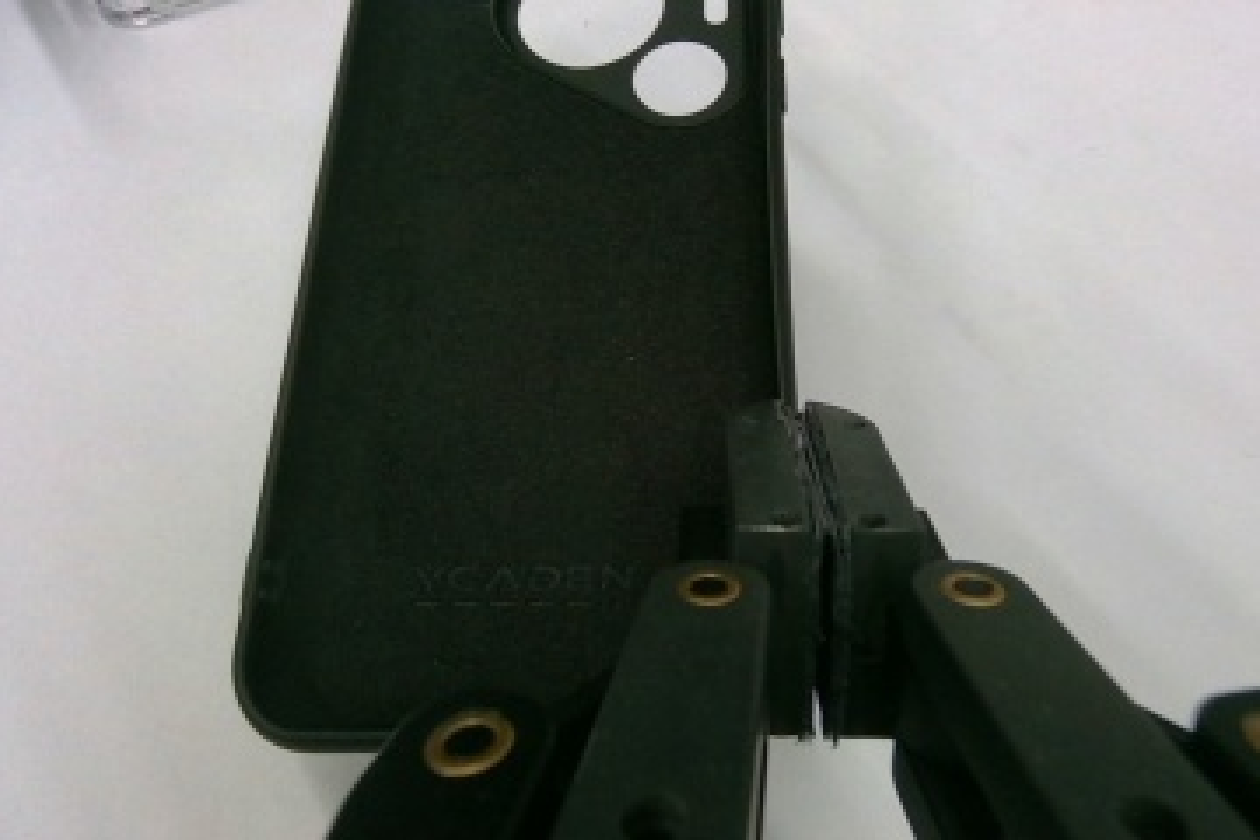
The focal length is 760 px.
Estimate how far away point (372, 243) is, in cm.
10.9
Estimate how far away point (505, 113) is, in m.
0.124
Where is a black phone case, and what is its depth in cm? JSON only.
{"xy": [540, 334], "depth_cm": 10.3}
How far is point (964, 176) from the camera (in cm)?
21.3
